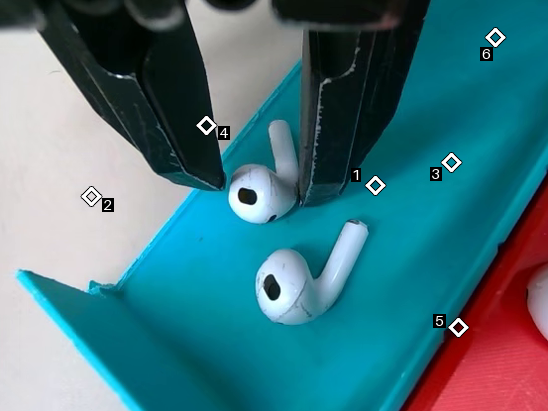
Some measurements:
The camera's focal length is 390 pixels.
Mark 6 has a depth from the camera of 104 mm.
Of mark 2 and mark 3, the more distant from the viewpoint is mark 2.
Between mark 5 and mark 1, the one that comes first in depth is mark 5.
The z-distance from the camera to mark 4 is 89 mm.
